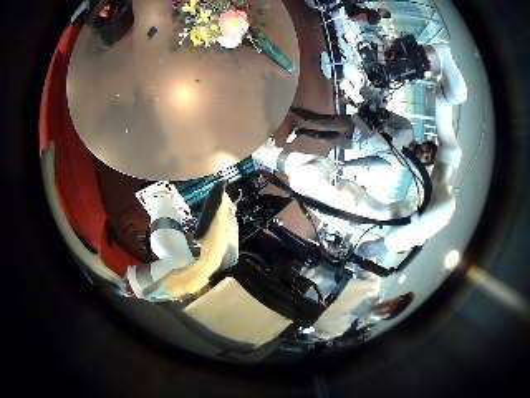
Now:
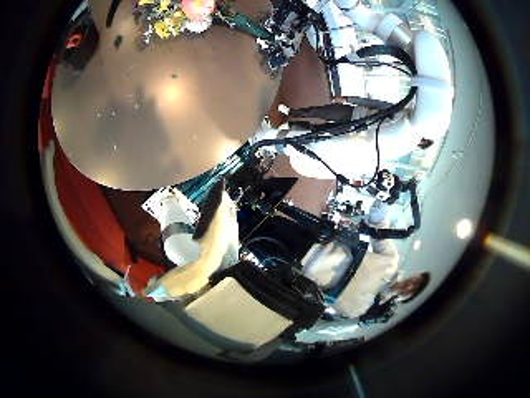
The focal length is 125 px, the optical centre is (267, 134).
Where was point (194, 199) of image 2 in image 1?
[188, 200]
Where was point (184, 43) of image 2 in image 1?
[213, 55]
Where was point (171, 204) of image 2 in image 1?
[164, 199]
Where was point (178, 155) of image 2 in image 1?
[184, 154]
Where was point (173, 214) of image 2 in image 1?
[164, 209]
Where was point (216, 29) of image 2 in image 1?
[243, 48]
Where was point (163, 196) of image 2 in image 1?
[158, 189]
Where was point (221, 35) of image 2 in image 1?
[247, 55]
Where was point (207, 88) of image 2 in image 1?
[225, 99]
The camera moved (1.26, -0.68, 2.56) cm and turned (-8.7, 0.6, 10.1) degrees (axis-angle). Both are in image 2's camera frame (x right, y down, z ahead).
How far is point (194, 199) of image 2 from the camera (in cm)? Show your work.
Match in image 1: (188, 200)
Lens distortion: too large to triangulate
Depth by eye: about 37.6 cm
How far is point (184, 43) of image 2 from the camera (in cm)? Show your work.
Match in image 1: (213, 55)
Lens distortion: too large to triangulate
Depth by eye: about 23.9 cm
